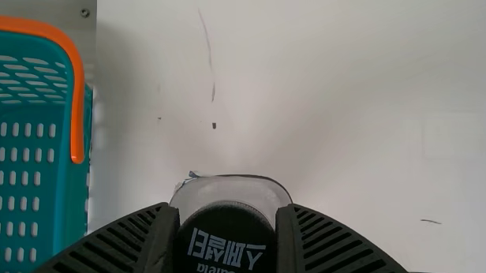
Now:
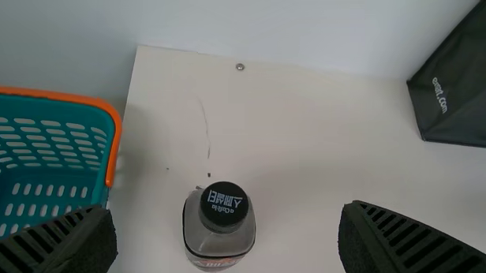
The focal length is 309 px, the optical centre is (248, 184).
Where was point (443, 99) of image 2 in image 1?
out of view
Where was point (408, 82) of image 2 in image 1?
out of view
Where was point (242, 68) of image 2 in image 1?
out of view
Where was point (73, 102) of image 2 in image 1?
[13, 29]
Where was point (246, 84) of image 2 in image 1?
out of view
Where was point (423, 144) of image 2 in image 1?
out of view
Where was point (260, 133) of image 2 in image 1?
[285, 58]
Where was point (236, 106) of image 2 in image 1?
[250, 14]
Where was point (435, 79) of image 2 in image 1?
out of view
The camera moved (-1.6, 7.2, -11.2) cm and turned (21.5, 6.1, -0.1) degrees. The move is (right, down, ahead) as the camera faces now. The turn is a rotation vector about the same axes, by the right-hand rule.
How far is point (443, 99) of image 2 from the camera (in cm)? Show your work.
In image 1: out of view, so can't triangulate
Depth ≈ 48.4 cm
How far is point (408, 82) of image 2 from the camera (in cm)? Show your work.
In image 1: out of view, so can't triangulate
Depth ≈ 56.3 cm
